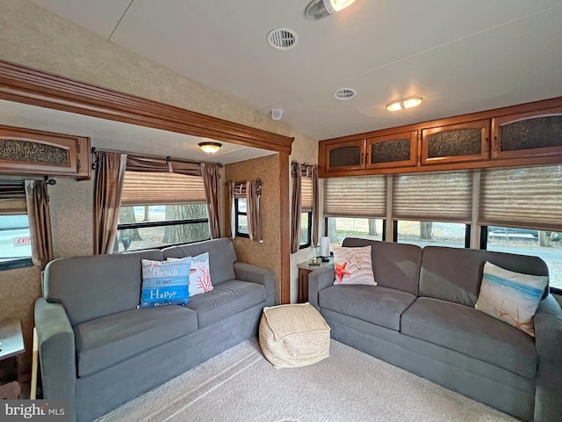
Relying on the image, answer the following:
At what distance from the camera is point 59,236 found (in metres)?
2.31

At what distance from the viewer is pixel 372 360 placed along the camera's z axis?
7.76 feet

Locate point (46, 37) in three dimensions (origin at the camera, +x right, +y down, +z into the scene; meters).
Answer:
(-1.39, -1.03, 1.50)

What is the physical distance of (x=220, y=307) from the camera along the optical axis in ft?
7.89

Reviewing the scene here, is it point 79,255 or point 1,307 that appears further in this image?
point 79,255

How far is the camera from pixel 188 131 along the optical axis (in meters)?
2.16

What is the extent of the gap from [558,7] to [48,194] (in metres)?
3.72

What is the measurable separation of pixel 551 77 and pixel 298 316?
278 cm

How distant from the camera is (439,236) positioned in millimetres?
3145

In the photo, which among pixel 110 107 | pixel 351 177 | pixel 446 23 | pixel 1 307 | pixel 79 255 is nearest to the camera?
pixel 446 23

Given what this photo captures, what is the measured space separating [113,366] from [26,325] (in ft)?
3.48

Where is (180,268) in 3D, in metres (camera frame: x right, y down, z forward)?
(-0.98, 0.56, 2.46)

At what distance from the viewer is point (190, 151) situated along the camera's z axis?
285 cm

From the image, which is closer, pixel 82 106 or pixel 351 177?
pixel 82 106

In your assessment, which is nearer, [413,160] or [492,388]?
[492,388]

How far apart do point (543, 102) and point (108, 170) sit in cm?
399

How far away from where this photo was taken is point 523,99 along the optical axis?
84.4 inches

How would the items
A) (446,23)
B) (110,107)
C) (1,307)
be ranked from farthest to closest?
(1,307)
(110,107)
(446,23)

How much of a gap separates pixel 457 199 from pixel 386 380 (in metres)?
2.11

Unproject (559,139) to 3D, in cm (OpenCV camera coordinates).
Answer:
(227, -58, 206)

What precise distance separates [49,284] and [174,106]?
172cm

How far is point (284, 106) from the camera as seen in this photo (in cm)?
263

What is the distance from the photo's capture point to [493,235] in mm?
2770
